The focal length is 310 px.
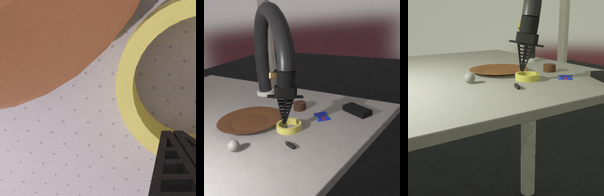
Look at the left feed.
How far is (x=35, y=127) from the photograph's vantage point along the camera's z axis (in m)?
0.213

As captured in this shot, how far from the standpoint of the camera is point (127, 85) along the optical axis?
0.166m

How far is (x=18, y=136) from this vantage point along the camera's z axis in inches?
8.56

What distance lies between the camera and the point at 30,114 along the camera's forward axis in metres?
0.210

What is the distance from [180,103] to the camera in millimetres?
191

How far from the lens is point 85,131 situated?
20.8cm

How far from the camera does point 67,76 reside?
17.8cm

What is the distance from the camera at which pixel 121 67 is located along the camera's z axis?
164mm

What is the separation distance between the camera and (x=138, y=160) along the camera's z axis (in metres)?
0.209
